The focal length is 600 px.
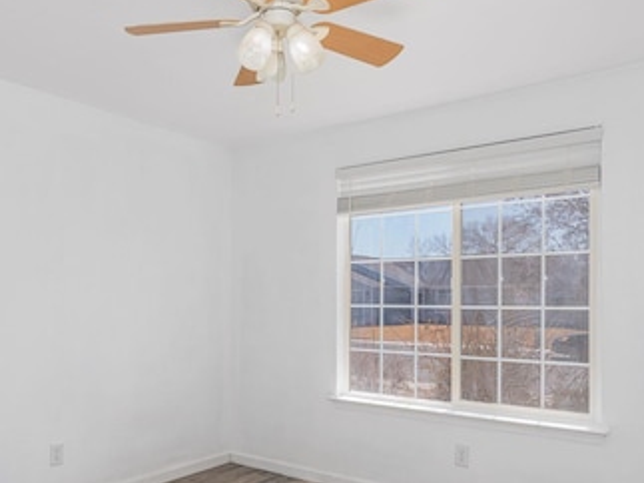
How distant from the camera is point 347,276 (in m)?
4.27

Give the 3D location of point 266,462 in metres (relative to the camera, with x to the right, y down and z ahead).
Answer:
(-0.43, 1.67, 4.35)

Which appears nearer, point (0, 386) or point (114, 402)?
point (0, 386)

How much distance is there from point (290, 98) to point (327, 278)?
49.8 inches

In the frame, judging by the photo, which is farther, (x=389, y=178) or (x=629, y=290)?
(x=389, y=178)

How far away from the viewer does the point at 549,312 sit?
11.6 ft

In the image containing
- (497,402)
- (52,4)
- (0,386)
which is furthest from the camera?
(497,402)

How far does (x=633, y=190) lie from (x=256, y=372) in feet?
8.90

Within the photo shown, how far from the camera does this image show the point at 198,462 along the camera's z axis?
4.24 metres

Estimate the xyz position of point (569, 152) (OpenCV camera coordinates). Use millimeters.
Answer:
(1304, -455, 3463)

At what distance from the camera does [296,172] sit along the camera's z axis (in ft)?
14.7

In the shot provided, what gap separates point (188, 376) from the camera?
426cm

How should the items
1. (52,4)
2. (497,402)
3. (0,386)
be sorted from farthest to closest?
(497,402), (0,386), (52,4)

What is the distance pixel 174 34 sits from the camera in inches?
109

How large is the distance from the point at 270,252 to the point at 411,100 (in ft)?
4.94

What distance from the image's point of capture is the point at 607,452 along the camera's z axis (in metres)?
3.19

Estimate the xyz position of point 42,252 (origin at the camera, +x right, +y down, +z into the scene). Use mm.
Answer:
(-1644, 67, 3355)

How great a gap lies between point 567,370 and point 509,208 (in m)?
0.98

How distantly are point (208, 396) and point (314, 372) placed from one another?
2.85ft

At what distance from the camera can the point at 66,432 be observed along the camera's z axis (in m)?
3.37

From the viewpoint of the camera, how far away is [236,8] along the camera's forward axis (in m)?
2.60

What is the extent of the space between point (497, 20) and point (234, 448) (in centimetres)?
343
